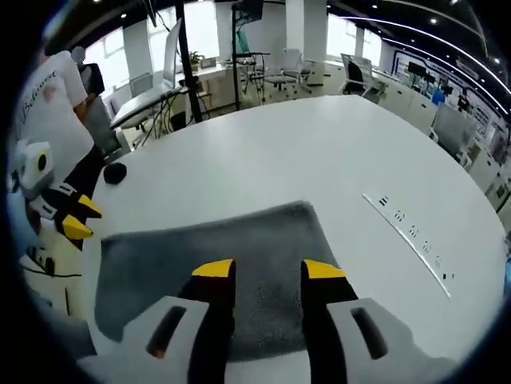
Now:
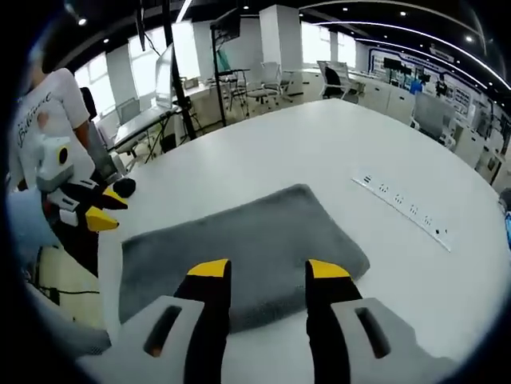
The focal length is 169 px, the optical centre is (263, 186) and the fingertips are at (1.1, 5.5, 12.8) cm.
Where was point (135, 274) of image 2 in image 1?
[114, 276]
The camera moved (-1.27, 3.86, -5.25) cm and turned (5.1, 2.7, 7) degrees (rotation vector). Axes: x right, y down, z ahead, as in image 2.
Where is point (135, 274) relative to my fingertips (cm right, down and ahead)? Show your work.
Same point in image 1: (114, 276)
Lens distortion: too large to triangulate
Estimated depth ≈ 17.5 cm
Right of the camera ≈ -19.6 cm
Down from the camera ≈ 13.5 cm
Offset = (right, down, depth) − fingertips = (-19.6, 13.5, 17.5) − (1.1, 5.5, 12.8) = (-20.7, 8.0, 4.7) cm
Is that point where the fingertips would close? no
